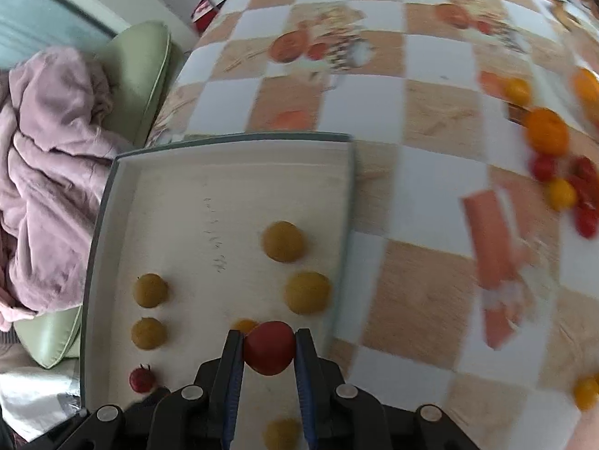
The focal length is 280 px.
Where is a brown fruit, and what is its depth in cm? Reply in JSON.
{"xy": [148, 332], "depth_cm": 19.2}
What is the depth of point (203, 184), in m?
0.213
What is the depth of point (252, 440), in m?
0.173
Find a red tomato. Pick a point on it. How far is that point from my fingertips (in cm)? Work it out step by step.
Where the fingertips would meet: at (269, 345), depth ≈ 12.9 cm
Red tomato: at (270, 347), depth ≈ 10.9 cm
Forward = object depth - fingertip depth = 10.9 - 12.9 = -2.0 cm
Right of the fingertips ≈ 0.0 cm
Down from the fingertips ≈ -0.5 cm
Straight-line distance = √(forward² + right² + down²) = √((-2.0)² + 0.0² + (-0.5)²) = 2.1 cm
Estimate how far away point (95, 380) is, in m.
0.225
